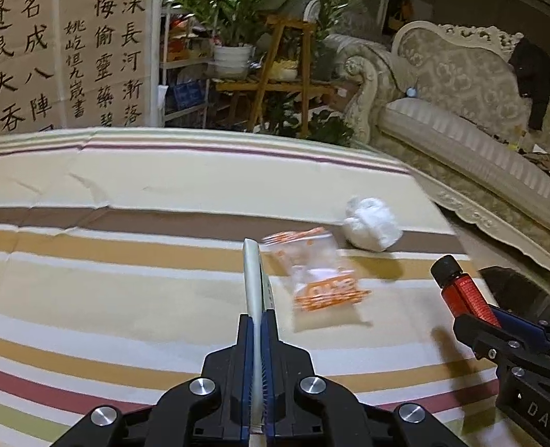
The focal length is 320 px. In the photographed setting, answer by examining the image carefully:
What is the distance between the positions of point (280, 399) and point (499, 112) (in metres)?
2.216

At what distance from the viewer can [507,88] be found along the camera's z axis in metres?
1.494

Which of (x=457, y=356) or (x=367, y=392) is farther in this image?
(x=457, y=356)

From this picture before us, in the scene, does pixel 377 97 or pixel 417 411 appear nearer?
pixel 417 411

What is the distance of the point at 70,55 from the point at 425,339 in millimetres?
992

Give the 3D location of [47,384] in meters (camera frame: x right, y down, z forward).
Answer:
(-0.123, 0.086, 0.122)

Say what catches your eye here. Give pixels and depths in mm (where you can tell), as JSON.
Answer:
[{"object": "dark garment", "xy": [536, 79]}, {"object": "ornate cream sofa", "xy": [485, 126], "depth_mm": 1644}, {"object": "striped tablecloth", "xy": [46, 271], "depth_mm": 181}, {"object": "wooden stand", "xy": [283, 69], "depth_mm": 1181}]

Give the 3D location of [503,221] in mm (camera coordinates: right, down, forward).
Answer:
(1185, -31, 1326)

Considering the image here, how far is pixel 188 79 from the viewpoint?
1315 millimetres

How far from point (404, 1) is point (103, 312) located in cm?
559.5

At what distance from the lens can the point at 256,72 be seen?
119.2cm

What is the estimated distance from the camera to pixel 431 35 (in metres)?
1.721

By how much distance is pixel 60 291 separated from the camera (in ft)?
0.563

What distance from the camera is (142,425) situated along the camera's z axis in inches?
2.52

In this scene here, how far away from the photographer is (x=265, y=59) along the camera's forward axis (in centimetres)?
113.4

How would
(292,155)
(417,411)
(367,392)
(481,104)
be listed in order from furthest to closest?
(481,104) > (292,155) > (367,392) > (417,411)

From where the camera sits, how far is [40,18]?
52.1 centimetres

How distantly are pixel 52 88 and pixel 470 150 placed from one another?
1.675m
